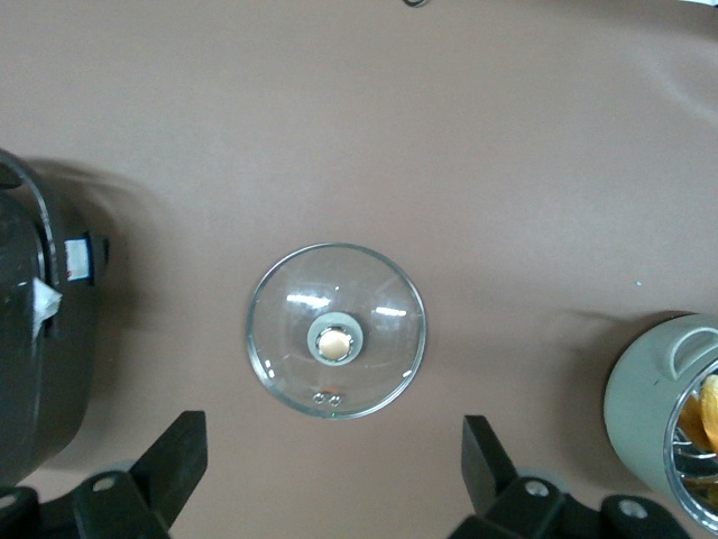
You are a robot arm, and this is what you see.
**Work out how far the spot at pixel x=25, y=108 is from the camera's viewpoint. A rough figure will do. Write numbers in words.**
Fifty-five centimetres

**Give an estimate of the distance between the spot at pixel x=467, y=309 and the spot at pixel x=670, y=192. A rough figure will do. Write numbers in words.**
Thirty-two centimetres

**Please tell me the depth of the spot at pixel x=192, y=161 as seen from the camera. A rough figure will do. Write numbers in words.**
Fifty-six centimetres

**What depth would a depth sensor at the camera report for the spot at pixel x=467, y=309? A rough figure will do. Write numbers in words.**
Fifty-nine centimetres

